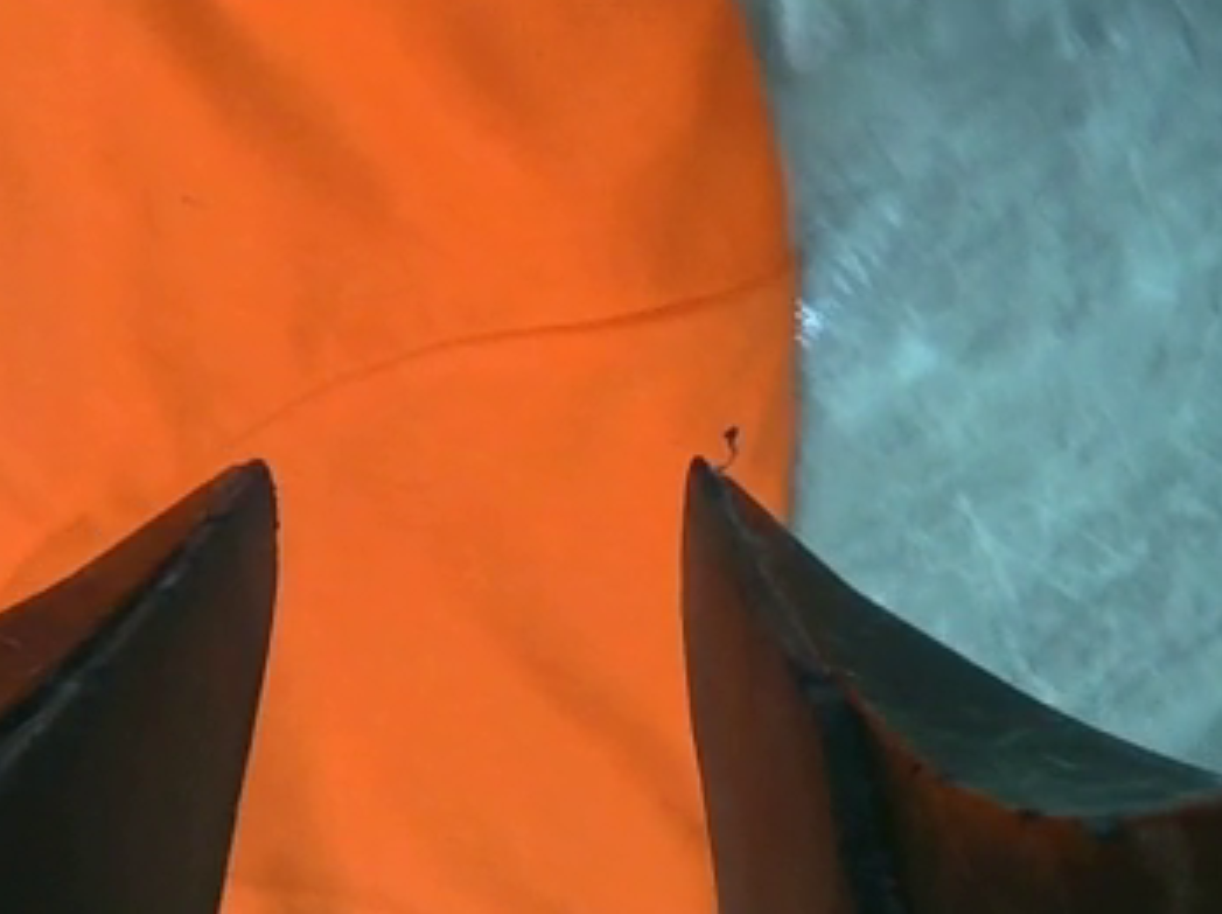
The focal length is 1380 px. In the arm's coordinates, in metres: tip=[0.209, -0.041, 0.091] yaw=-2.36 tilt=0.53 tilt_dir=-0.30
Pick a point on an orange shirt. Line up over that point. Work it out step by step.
Orange shirt: at (54, 8)
Where the gripper would land: (627, 252)
Gap right in the image: about -0.097 m
Gap up in the image: about 0.034 m
Image right, in the arm's axes = (cos(yaw), sin(yaw)) = (cos(-2.36), sin(-2.36)) = (-0.710, -0.704)
Image up, in the arm's axes = (-sin(yaw), cos(yaw)) = (0.704, -0.710)
Move = gap right * image right + gap up * image up = -0.097 * (-0.710, -0.704) + 0.034 * (0.704, -0.710) = (0.093, 0.044) m
Goal = tip + move = (0.209, -0.041) + (0.093, 0.044) = (0.302, 0.003) m
Distance to move = sqrt(0.093^2 + 0.044^2) = 0.103 m
Lined up before moving (within 0.02 m)? 0.103 >= 0.02, so no
